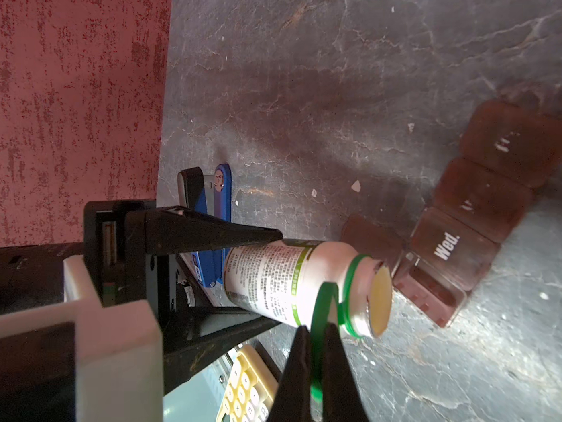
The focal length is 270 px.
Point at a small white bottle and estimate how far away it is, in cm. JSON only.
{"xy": [275, 274], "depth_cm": 15.7}
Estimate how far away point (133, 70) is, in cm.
55.7
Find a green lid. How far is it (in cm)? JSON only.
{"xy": [326, 304], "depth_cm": 9.9}
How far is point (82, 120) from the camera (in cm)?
52.8
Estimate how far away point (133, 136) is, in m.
0.594
